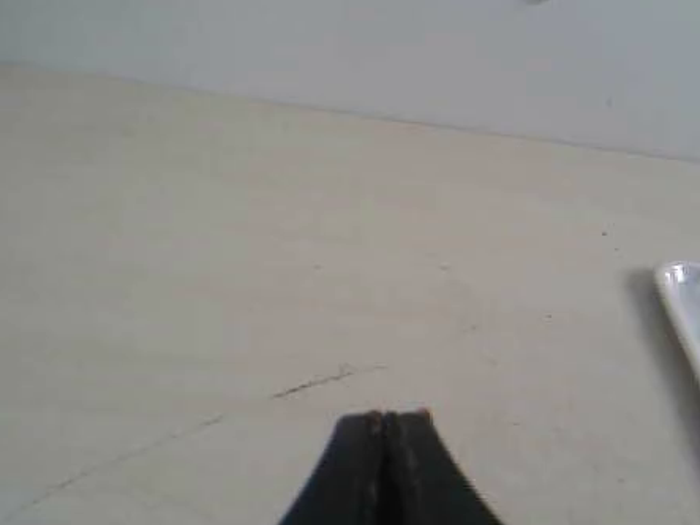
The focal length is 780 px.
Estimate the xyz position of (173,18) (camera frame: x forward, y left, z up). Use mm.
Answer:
(652, 146, 202)

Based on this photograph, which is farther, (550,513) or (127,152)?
(127,152)

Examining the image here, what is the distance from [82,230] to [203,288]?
0.09 m

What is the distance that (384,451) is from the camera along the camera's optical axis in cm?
10.1

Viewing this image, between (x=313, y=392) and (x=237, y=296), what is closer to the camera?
(x=313, y=392)

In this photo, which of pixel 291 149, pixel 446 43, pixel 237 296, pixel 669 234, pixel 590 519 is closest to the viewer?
pixel 590 519

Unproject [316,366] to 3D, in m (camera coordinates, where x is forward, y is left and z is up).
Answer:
(0.403, 0.017, -0.054)

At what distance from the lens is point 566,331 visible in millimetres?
454

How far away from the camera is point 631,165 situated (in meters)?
0.67

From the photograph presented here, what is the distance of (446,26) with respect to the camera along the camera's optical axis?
647mm

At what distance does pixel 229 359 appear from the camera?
0.40m

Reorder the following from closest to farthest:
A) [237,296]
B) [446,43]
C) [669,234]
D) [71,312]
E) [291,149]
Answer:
[71,312] < [237,296] < [669,234] < [291,149] < [446,43]

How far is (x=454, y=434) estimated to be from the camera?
37.3 centimetres

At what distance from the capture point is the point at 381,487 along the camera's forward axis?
95 millimetres

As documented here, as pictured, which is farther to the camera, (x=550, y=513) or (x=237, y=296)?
(x=237, y=296)

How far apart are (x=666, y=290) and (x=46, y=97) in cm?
49.1

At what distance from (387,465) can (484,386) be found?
316 mm

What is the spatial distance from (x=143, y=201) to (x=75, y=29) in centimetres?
23.1

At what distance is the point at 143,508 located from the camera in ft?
1.05

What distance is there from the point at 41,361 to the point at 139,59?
0.37m

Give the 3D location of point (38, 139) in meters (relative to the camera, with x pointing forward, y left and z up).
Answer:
(0.572, 0.224, 0.088)

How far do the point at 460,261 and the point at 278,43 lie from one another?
27.5 centimetres

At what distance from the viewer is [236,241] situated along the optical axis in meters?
0.49
